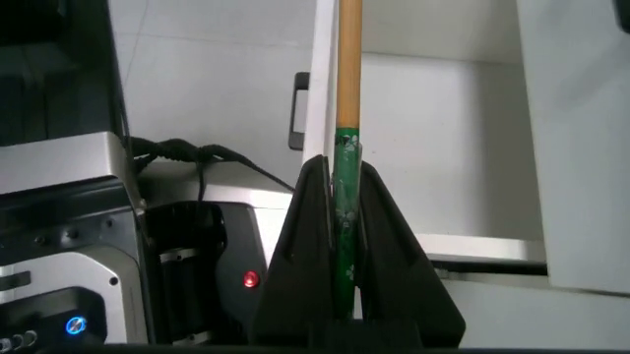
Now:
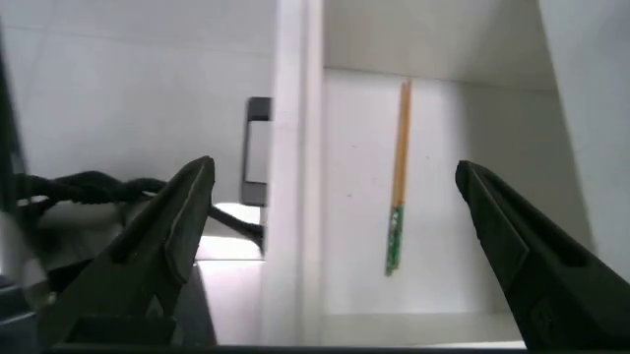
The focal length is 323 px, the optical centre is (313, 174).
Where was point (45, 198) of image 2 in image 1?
[147, 155]
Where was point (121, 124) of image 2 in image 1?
[195, 106]
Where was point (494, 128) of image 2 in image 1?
[507, 100]
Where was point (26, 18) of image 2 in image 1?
[126, 23]
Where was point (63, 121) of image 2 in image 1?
[152, 104]
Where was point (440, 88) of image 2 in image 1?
[458, 67]
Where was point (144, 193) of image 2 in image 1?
[214, 156]
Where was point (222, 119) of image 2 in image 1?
[276, 102]
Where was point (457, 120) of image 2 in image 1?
[472, 94]
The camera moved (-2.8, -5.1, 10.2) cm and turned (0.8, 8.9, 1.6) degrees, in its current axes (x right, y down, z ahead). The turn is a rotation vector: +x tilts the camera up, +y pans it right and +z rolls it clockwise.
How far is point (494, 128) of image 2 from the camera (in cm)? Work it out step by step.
In image 1: (507, 100)
Lens distortion: small
Corrected for the turn = (507, 100) rotated by (-0.8, -8.9, -1.6) degrees = (442, 106)
Disparity in x = 442 − 494 = -52 px
Pixels from centre = 442 − 313 = 129 px
Depth = (focal length × move right − pixels from centre × move ahead) / disparity = (323 × (-2.8) − 129 × 10.2) / (-52) = (-904.4 − 1315.8) / (-52) = -2220.2 / (-52) = 42.7 cm
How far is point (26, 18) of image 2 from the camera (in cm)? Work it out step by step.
In image 1: (126, 23)
Lens distortion: small
Corrected for the turn = (126, 23) rotated by (-0.8, -8.9, -1.6) degrees = (49, 18)
Disparity in x = 49 − 26 = 23 px
Pixels from centre = 49 − 313 = -264 px
Depth = (focal length × move right − pixels from centre × move ahead) / disparity = (323 × (-2.8) − (-264) × 10.2) / 23 = (-904.4 − (-2692.8)) / 23 = 1788.4 / 23 = 77.8 cm
